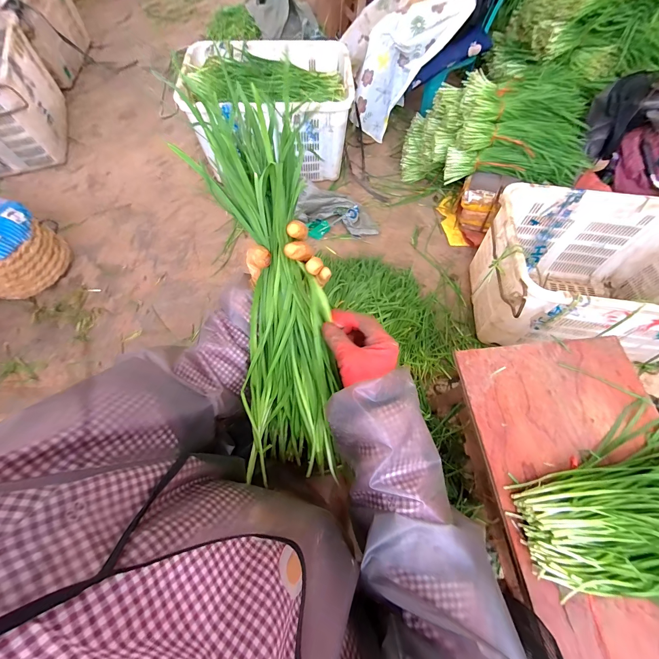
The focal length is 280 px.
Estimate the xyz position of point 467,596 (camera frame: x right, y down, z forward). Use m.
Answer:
(0.122, 0.235, 0.250)

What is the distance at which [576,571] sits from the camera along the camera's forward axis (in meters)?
0.447

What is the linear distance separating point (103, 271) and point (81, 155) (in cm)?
72.2

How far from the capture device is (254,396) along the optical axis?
380 mm

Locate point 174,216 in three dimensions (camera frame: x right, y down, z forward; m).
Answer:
(-0.706, -0.514, 1.290)

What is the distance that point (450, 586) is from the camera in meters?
0.255

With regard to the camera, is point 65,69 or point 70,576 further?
point 65,69

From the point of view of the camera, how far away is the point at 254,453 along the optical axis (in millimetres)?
374

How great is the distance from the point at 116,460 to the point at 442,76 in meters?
1.959

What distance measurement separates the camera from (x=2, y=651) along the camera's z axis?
12.8 centimetres

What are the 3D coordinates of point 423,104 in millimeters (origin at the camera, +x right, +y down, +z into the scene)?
(512, -1220, 1536)

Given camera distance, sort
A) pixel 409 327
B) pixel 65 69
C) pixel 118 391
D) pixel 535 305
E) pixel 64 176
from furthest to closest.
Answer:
1. pixel 65 69
2. pixel 64 176
3. pixel 409 327
4. pixel 535 305
5. pixel 118 391

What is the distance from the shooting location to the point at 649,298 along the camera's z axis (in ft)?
3.643

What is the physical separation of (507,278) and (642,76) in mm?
915

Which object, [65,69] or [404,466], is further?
[65,69]

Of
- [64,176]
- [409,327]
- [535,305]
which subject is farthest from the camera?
[64,176]

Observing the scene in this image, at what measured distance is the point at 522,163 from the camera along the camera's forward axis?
1.156 m

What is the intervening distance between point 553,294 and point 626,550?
1.787 feet

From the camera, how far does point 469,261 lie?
4.117 feet

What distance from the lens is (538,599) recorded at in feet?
1.499

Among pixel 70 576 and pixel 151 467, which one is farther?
pixel 151 467

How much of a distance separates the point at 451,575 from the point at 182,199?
1.617 meters

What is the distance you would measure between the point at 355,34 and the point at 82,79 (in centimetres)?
159.4
